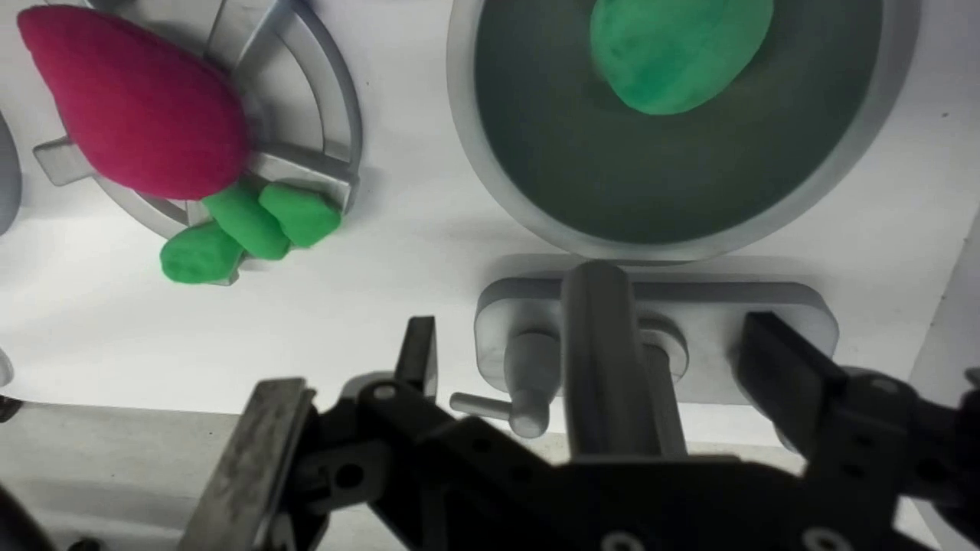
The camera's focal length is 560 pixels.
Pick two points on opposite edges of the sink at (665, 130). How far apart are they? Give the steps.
Physical size: about 15.2 cm
Edge pixels: (456, 130), (880, 130)
Apparent size = 880 - 456 = 424 px
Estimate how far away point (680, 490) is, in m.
0.089
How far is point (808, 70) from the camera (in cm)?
19.5
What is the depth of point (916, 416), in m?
0.112
